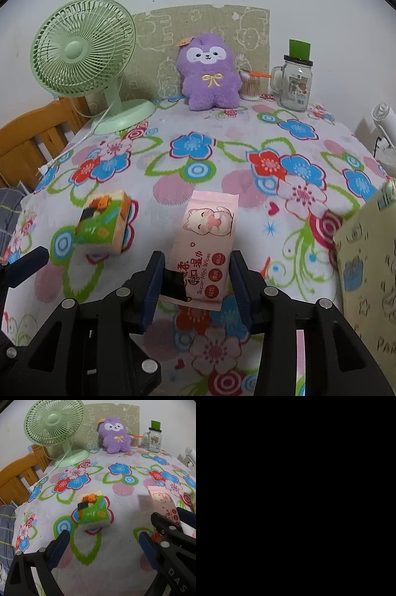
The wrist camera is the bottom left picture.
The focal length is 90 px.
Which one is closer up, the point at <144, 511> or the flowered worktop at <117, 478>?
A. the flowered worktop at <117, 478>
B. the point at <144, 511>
B
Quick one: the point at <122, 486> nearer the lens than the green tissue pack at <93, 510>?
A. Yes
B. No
B
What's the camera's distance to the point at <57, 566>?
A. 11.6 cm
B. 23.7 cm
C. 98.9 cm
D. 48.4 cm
A
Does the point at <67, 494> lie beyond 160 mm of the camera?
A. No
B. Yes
B
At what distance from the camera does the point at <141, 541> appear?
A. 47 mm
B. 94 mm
B
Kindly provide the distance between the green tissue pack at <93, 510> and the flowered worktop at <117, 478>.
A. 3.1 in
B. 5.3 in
B
